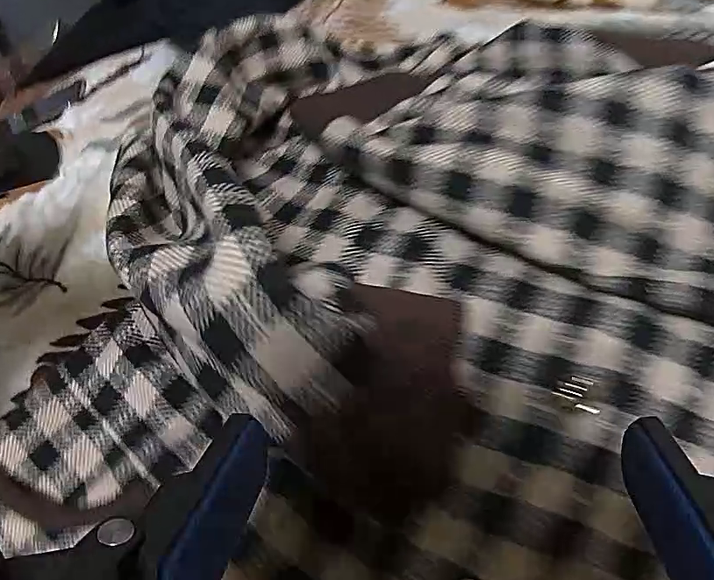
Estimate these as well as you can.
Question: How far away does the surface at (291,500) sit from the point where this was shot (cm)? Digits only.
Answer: 17.5

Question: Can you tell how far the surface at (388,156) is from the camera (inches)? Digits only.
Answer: 9.4

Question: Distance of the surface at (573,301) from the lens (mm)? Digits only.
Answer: 193

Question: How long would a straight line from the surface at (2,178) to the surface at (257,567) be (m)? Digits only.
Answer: 0.160

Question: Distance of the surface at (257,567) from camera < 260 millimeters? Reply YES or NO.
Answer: YES

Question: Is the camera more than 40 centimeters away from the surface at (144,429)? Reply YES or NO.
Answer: NO

